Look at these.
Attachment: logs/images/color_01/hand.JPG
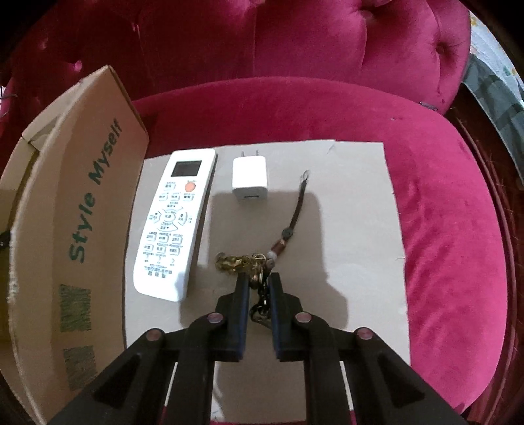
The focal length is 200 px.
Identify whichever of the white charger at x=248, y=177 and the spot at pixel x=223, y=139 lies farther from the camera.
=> the spot at pixel x=223, y=139
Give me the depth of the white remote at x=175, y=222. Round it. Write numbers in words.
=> fifteen centimetres
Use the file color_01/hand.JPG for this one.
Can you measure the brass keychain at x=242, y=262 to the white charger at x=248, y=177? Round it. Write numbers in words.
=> six centimetres
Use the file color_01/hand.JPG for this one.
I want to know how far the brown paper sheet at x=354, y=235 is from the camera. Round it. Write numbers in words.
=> sixteen centimetres
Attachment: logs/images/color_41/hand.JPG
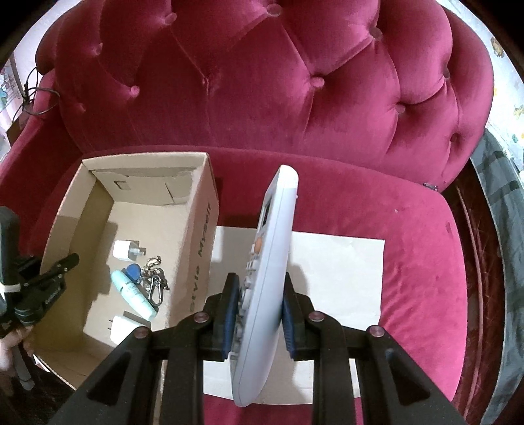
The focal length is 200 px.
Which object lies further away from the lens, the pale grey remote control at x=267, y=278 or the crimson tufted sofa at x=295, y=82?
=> the crimson tufted sofa
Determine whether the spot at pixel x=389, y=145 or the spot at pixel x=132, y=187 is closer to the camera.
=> the spot at pixel x=132, y=187
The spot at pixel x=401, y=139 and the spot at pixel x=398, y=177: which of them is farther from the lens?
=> the spot at pixel x=398, y=177
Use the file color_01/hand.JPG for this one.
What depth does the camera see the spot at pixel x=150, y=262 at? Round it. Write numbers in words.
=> fourteen centimetres
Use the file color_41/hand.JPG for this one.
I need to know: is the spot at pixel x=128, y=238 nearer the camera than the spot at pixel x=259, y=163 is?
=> yes
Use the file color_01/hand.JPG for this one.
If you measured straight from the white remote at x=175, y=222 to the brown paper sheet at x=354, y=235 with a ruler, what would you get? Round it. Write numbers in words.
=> fourteen centimetres
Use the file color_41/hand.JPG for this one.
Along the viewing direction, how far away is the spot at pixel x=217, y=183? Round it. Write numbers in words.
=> thirty-three centimetres
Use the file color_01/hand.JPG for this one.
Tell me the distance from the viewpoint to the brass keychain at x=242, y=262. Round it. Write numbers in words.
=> fourteen centimetres
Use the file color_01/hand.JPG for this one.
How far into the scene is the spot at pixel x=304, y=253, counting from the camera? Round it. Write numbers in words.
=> fifteen centimetres
